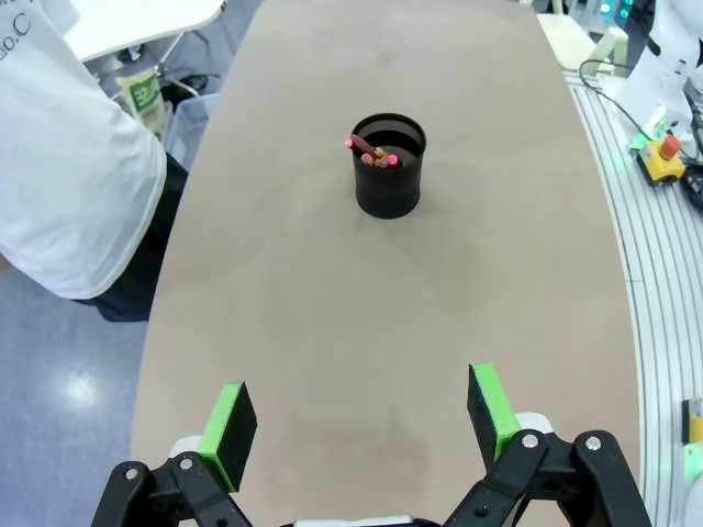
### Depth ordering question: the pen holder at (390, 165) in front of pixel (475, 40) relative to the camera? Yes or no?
yes

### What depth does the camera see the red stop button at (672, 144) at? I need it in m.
0.55 metres

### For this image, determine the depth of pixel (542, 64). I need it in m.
0.59 metres

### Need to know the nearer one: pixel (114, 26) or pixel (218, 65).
pixel (114, 26)

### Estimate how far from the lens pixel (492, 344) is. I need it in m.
0.42 metres

